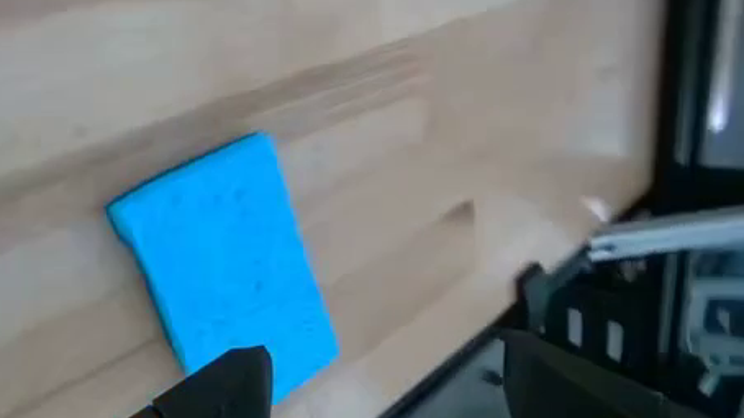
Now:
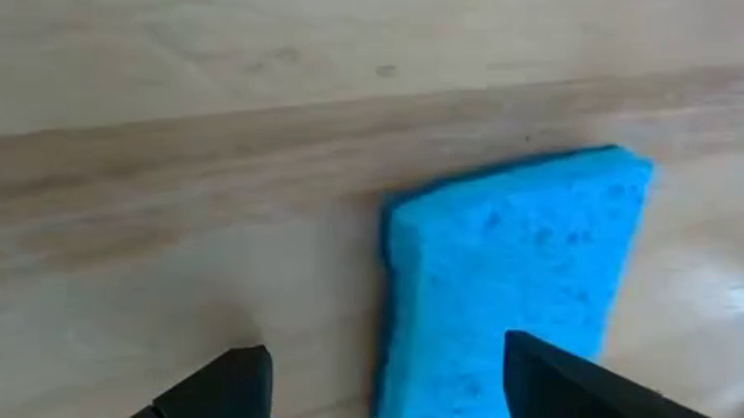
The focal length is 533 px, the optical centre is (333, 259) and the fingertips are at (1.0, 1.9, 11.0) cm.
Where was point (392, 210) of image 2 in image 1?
[111, 208]
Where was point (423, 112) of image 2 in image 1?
[117, 147]
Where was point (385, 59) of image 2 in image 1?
[79, 124]
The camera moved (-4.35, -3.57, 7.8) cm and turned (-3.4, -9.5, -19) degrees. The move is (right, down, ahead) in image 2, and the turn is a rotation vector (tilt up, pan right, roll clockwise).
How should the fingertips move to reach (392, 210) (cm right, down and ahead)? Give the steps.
Same point in image 1: (111, 208)
Lens distortion: small
Without the rotation = (111, 208) rotated by (3.4, 9.5, 19) degrees = (238, 127)
Disparity in x = 238 - 392 = -154 px
Pixels from centre = 238 - 333 = -95 px
Depth = (focal length × move right - pixels from centre × move ahead) / disparity = (533 × (-4.35) - (-95) × 7.8) / (-154) = (-2318.55 - (-741)) / (-154) = -1577.55 / (-154) = 10.2 cm
Right of the camera = (x - centre x) × depth / focal length = (392 - 333) × 10.2 / 533 = 1.1 cm
Down from the camera = (y - centre y) × depth / focal length = (210 - 259) × 10.2 / 533 = -0.9 cm
From the fingertips = (right, down, depth) - fingertips = (1.1, -0.9, 10.2) - (1.0, 1.9, 11.0) = (0.1, -2.8, -0.8) cm
Between the fingers? no
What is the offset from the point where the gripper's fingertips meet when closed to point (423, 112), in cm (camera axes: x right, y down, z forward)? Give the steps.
Same point in image 1: (117, 147)
Lens distortion: small
Without the rotation = (117, 147) rotated by (3.4, 9.5, 19) degrees = (261, 71)
Disparity in x = 261 - 423 = -162 px
Pixels from centre = 261 - 333 = -72 px
Depth = (focal length × move right - pixels from centre × move ahead) / disparity = (533 × (-4.35) - (-72) × 7.8) / (-162) = (-2318.55 - (-561.6)) / (-162) = -1756.95 / (-162) = 10.8 cm
Right of the camera = (x - centre x) × depth / focal length = (423 - 333) × 10.8 / 533 = 1.8 cm
Down from the camera = (y - centre y) × depth / focal length = (112 - 259) × 10.8 / 533 = -3.0 cm
From the fingertips = (right, down, depth) - fingertips = (1.8, -3.0, 10.8) - (1.0, 1.9, 11.0) = (0.8, -4.9, -0.2) cm
Between the fingers? no
